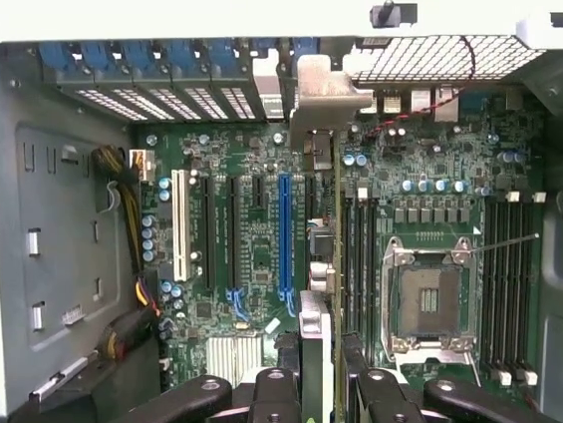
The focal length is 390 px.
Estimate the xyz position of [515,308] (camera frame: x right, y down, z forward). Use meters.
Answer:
(0.193, 0.080, 0.311)

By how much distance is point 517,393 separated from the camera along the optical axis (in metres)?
0.310

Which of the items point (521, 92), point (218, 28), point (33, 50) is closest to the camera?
point (218, 28)

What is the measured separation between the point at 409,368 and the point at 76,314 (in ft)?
0.826

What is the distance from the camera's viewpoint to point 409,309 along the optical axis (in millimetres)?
314

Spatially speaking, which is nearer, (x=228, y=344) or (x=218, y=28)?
(x=218, y=28)

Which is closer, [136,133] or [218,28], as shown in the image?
[218,28]

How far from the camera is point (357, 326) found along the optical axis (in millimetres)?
314

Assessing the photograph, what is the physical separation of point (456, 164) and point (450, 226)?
0.051 m

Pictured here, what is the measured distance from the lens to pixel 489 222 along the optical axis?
1.010 feet

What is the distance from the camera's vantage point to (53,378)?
21.3 centimetres

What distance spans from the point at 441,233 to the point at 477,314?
74 mm

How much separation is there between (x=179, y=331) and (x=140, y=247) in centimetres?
7.6

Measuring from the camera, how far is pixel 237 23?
0.542 feet

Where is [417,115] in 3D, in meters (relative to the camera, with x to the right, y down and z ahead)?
(0.105, -0.074, 0.302)

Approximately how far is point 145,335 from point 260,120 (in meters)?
0.186

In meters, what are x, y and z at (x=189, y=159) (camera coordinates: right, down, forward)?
(-0.074, -0.042, 0.320)

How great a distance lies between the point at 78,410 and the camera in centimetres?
20.4

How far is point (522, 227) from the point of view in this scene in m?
0.309

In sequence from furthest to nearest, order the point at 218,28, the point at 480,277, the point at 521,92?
the point at 480,277, the point at 521,92, the point at 218,28

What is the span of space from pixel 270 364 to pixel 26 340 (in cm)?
18.1

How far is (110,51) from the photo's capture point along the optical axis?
7.91 inches
